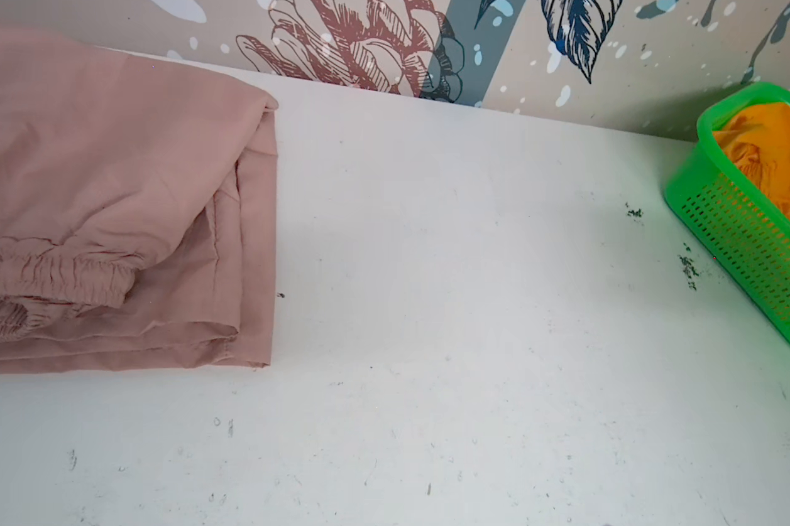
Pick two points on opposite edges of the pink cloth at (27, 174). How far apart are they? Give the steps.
True size ≈ 26.8 cm
Edge pixels: (25, 371), (30, 29)
Size in pixels = √((30 − 25)² + (371 − 29)²) = 342 px
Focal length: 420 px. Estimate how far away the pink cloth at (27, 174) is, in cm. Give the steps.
Depth = focal length × true size / size in pixels = 420 × 26.8 / 342 = 32.9 cm
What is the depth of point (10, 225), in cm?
29.5
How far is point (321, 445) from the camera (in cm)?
32.6
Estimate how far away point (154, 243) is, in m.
0.322
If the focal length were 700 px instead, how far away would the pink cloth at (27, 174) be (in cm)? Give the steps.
Depth = focal length × true size / size in pixels = 700 × 26.8 / 342 = 54.9 cm
